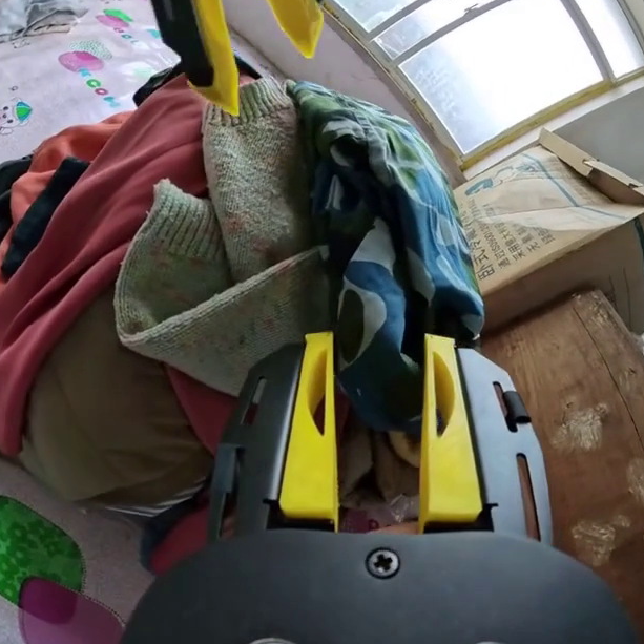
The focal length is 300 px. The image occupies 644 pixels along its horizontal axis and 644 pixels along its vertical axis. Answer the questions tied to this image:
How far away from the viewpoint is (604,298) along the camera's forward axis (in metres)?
0.682

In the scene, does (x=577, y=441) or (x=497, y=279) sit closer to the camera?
(x=577, y=441)

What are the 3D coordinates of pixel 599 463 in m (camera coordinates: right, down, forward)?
(0.638, 0.337, 0.443)

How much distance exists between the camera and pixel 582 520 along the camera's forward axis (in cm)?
39.8

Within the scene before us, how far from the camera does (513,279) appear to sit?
905mm

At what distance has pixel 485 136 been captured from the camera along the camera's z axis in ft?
6.480

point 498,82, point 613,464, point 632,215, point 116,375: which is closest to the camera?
point 116,375

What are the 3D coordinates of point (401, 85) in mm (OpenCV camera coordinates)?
(542, -1884, 1874)

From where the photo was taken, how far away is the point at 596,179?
99.0 cm

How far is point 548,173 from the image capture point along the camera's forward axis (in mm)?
1259

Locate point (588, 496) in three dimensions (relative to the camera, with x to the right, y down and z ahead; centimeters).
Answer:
(59.3, 40.5, 42.0)

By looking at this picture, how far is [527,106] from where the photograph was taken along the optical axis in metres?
1.668

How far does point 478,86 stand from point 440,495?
2.806 meters

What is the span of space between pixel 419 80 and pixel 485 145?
2.545 feet

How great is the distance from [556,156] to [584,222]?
101.2 centimetres

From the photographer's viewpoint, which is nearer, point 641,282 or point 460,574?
point 460,574

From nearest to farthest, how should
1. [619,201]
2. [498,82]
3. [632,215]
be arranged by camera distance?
1. [632,215]
2. [619,201]
3. [498,82]

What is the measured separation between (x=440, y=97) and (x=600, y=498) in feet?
8.914

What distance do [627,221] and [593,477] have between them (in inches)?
33.68

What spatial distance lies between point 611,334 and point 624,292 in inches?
13.58

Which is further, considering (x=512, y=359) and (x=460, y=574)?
(x=512, y=359)

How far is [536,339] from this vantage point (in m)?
0.835

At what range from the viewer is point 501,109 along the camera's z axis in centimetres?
177.8
